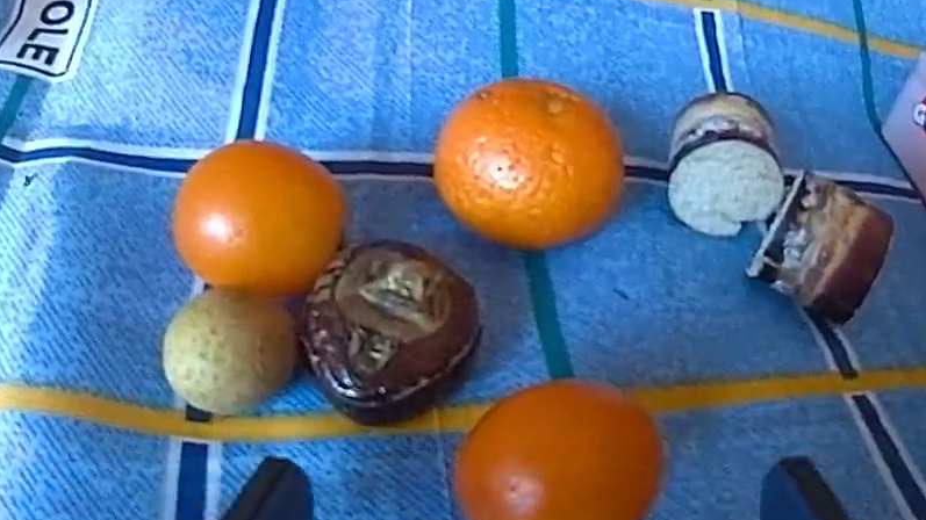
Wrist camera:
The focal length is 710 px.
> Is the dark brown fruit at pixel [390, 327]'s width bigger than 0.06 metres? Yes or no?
no
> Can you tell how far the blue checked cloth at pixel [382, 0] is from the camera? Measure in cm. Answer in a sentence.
Looking through the camera, the blue checked cloth at pixel [382, 0] is about 21 centimetres away.
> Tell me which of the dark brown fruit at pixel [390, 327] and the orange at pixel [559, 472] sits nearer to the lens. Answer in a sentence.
Of the dark brown fruit at pixel [390, 327] and the orange at pixel [559, 472], the shallower in depth is the orange.
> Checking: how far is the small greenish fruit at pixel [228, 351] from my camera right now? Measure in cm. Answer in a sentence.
Measured from the camera, the small greenish fruit at pixel [228, 351] is 12 centimetres away.
